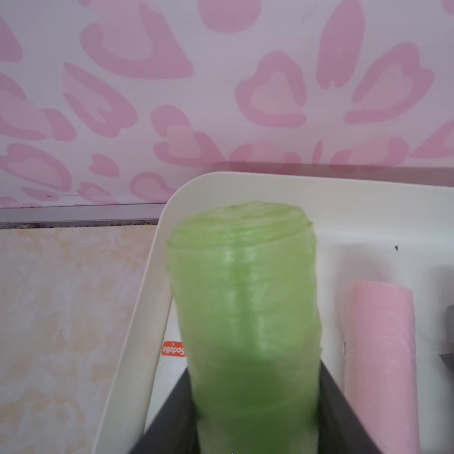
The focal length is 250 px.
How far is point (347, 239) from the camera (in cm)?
26.5
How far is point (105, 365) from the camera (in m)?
0.242
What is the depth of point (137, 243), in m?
0.291
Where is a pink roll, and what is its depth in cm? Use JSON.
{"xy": [376, 316], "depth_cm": 19.9}
